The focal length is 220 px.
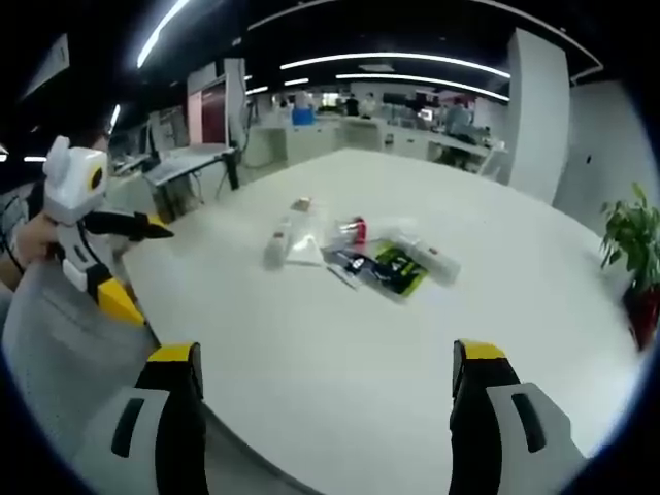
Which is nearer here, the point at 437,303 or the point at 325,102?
the point at 437,303

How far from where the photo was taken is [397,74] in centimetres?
325.4

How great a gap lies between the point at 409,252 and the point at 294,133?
290.8cm

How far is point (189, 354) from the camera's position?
0.262 ft

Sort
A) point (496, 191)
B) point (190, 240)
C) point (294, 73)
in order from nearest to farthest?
point (190, 240) < point (496, 191) < point (294, 73)

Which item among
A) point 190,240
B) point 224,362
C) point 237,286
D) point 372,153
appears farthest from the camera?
point 372,153

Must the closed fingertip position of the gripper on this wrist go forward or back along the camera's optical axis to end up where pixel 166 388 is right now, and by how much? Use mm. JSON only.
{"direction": "back", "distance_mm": 72}

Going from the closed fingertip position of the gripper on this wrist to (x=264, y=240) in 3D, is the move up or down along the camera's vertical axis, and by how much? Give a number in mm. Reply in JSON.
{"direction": "up", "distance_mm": 70}

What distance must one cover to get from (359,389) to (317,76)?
5200 millimetres

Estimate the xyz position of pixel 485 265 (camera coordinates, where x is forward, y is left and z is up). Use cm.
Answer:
(32.6, -29.3, -3.2)

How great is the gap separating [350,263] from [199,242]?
12.26 inches

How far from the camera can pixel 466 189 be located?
654 mm

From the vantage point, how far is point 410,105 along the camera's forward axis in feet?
11.605

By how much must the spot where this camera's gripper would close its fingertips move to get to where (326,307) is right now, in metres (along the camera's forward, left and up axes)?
(0.147, 0.011, -0.021)

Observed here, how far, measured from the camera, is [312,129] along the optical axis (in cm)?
250.2

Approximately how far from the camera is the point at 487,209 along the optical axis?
1.714 feet

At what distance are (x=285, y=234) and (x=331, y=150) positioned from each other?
2425 mm

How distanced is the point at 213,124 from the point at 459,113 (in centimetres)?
406.0

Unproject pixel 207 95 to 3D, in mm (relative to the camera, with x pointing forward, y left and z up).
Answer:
(509, 390, 503)

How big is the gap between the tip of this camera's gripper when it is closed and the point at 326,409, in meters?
0.107

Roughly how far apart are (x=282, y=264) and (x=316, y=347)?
157 millimetres

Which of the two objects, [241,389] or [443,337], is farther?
[443,337]

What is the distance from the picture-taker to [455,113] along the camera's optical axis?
2.824 m

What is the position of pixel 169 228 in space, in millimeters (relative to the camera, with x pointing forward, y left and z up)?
(466, 411, 52)

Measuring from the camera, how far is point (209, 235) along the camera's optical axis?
0.427 metres

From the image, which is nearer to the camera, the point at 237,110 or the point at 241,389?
the point at 241,389

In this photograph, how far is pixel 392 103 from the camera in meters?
3.649
